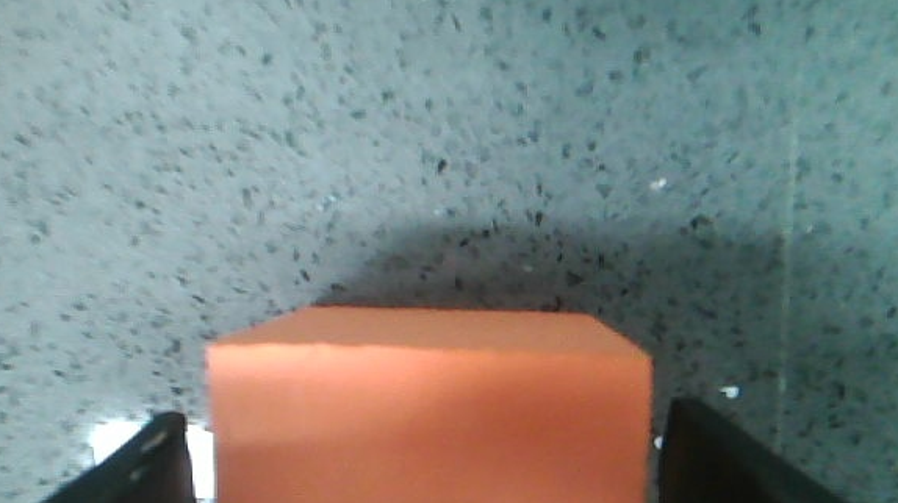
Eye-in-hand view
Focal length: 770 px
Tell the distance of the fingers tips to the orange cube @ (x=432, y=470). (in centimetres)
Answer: 1.6 cm
